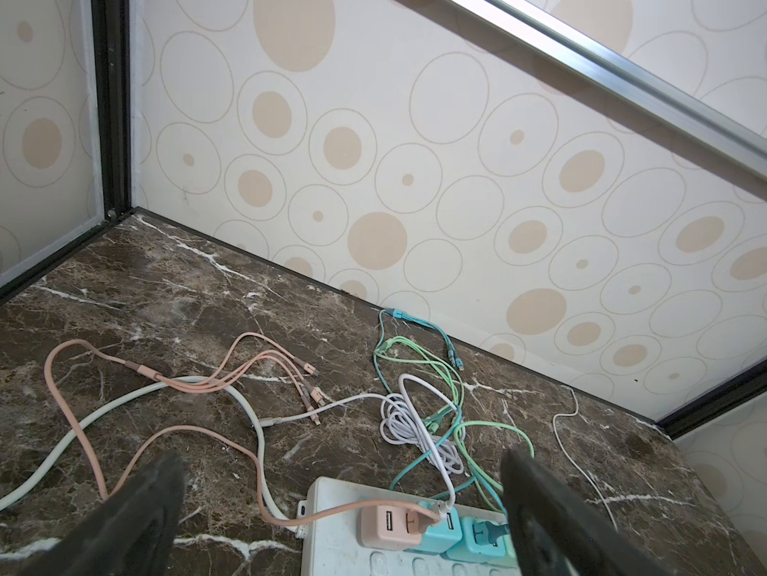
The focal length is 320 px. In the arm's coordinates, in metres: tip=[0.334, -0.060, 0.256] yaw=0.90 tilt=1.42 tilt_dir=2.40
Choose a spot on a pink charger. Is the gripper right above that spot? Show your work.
Pink charger: at (388, 523)
Going straight down, the gripper lands: below the image
Offset right in the image: about 0.114 m
Offset up in the image: about 0.059 m
Image right, in the arm's axes = (cos(yaw), sin(yaw)) = (cos(0.90), sin(0.90)) = (0.622, 0.783)
Image up, in the arm's axes = (-sin(yaw), cos(yaw)) = (-0.783, 0.622)
Move = offset right * image right + offset up * image up = 0.114 * (0.622, 0.783) + 0.059 * (-0.783, 0.622) = (0.025, 0.126) m
New position = tip + move = (0.334, -0.060) + (0.025, 0.126) = (0.359, 0.066) m
Distance to move = sqrt(0.025^2 + 0.126^2) = 0.128 m
Lined up (within 0.02 m)? 0.128 >= 0.02, so no
